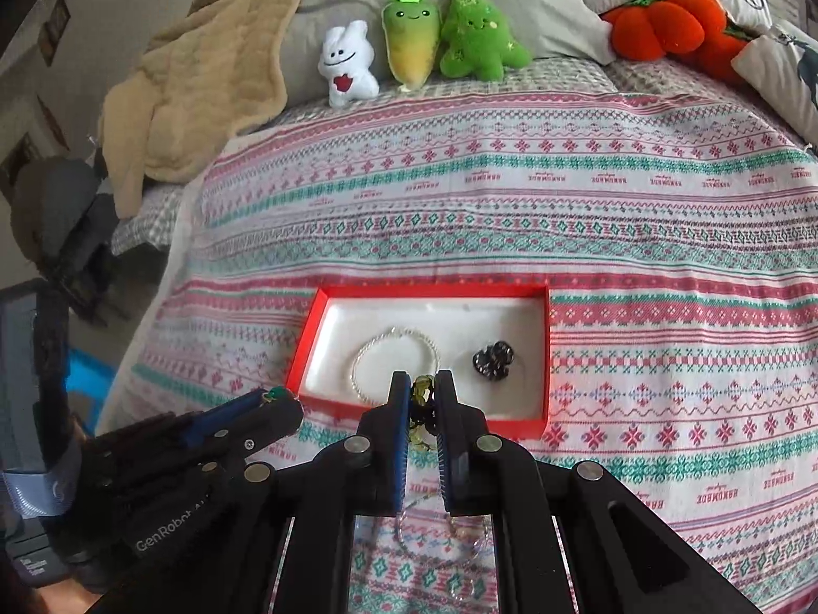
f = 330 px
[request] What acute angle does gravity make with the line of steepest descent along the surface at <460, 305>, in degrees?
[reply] 58
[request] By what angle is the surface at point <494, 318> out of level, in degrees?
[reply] 13
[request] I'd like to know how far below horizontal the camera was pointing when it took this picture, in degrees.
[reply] 56
